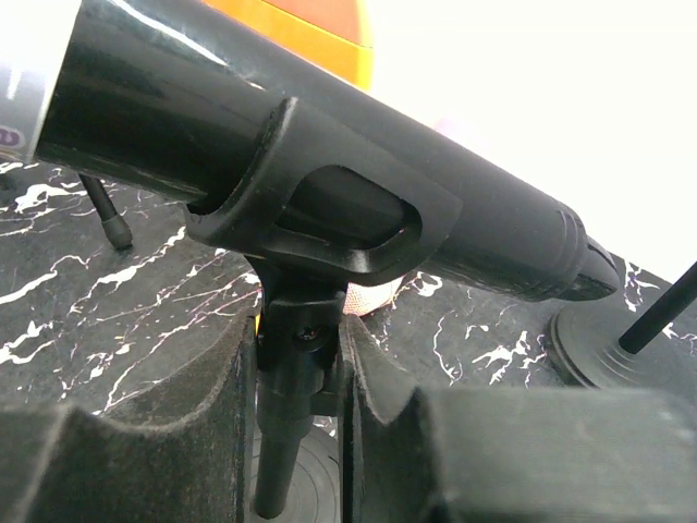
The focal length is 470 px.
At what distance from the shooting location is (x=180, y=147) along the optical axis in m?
0.071

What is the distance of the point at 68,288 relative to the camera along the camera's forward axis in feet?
1.094

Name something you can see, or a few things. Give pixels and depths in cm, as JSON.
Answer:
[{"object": "round-based mic holder", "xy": [294, 360], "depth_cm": 12.7}]

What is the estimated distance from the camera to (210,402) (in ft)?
0.248

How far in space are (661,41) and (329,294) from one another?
453 mm

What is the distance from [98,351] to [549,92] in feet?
1.538

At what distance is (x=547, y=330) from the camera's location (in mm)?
400

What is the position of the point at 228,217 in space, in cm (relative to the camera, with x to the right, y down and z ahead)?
(-2.0, -0.7, 7.9)

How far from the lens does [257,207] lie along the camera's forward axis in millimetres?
78

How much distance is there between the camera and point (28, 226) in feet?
1.208

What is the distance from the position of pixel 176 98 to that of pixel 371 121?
35 mm

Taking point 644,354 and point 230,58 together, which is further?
point 644,354

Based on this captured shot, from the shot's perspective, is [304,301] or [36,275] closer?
[304,301]

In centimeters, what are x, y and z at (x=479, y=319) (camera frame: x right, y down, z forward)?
(10.7, 4.8, 39.2)

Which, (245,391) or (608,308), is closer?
(245,391)

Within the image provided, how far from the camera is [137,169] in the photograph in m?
0.072

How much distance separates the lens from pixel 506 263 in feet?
0.387

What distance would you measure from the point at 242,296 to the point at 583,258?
27.2cm
